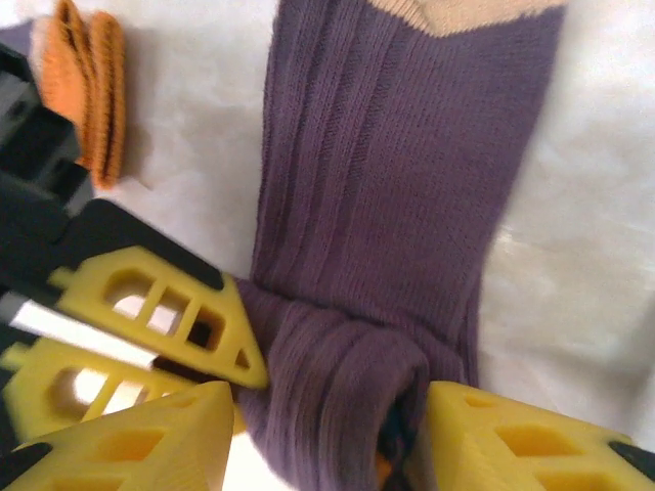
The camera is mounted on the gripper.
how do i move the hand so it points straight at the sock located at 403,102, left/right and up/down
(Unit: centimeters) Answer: right 2.3 centimetres / up 6.0 centimetres
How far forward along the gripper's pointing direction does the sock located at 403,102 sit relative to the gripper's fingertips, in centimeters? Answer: 6.0 centimetres
